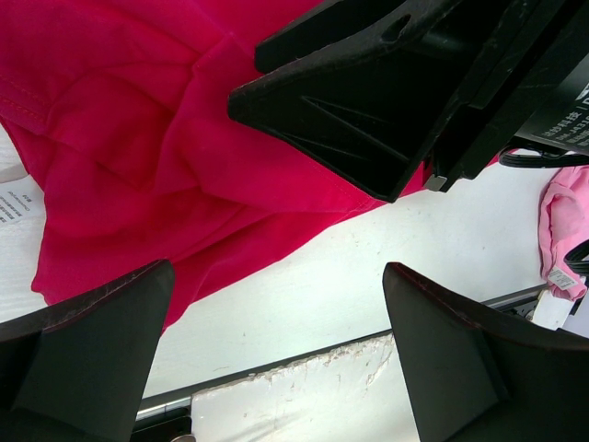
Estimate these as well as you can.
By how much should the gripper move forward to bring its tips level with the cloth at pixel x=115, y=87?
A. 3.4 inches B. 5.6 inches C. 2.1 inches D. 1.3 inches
A

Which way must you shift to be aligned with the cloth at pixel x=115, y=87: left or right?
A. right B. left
B

